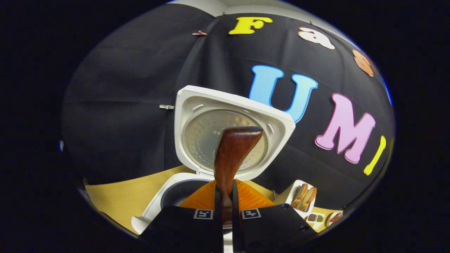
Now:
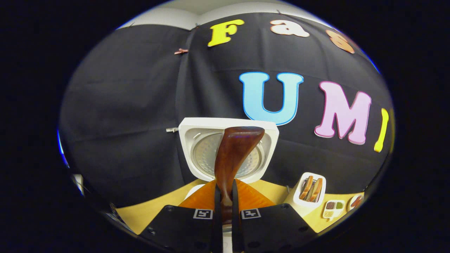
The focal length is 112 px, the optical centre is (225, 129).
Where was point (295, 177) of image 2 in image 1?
[284, 183]
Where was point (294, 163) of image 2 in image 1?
[287, 168]
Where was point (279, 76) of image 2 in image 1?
[294, 76]
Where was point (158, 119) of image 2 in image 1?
[154, 93]
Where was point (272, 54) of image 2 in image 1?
[293, 55]
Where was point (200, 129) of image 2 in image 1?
[203, 98]
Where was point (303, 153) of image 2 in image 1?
[298, 160]
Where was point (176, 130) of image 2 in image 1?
[170, 107]
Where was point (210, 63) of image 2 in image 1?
[227, 48]
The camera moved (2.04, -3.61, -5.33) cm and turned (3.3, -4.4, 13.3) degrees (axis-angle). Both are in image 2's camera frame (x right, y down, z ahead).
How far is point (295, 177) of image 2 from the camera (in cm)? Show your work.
Match in image 1: (284, 183)
Lens distortion: too large to triangulate
Depth ≈ 50.4 cm
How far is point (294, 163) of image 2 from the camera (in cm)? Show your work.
Match in image 1: (287, 168)
Lens distortion: too large to triangulate
Depth ≈ 49.8 cm
